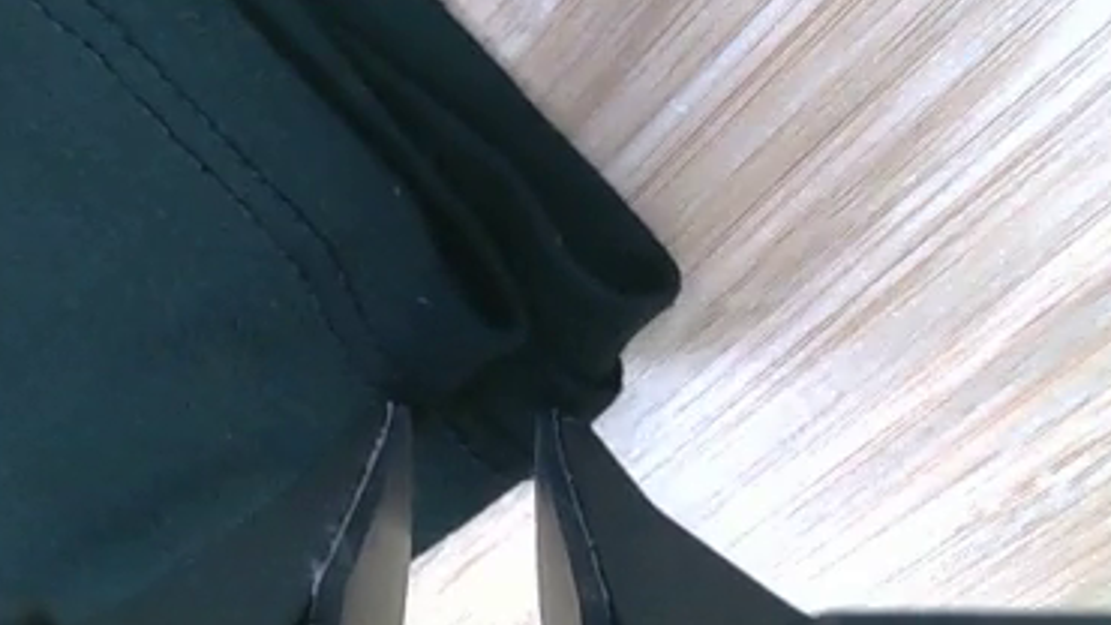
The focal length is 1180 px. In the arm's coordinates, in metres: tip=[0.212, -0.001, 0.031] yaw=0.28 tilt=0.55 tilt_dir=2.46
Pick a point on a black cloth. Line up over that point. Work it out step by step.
Black cloth: pixel (13, 172)
Spot straight below the gripper: (502, 383)
Gap right in the picture ≈ -0.074 m
Gap up in the picture ≈ 0.022 m
Picture right, in the arm's axes = (cos(yaw), sin(yaw)) = (cos(0.28), sin(0.28)) = (0.961, 0.276)
Picture up, in the arm's axes = (-sin(yaw), cos(yaw)) = (-0.276, 0.961)
Move = gap right · picture right + gap up · picture up = -0.074 · (0.961, 0.276) + 0.022 · (-0.276, 0.961) = (-0.077, 0.001) m
Target = tip + move = (0.212, -0.001) + (-0.077, 0.001) = (0.135, 0.000) m
Distance to move = √((-0.077)² + 0.001²) = 0.077 m
Lined up before the move (within 0.02 m)? 0.077 ≥ 0.02, so no
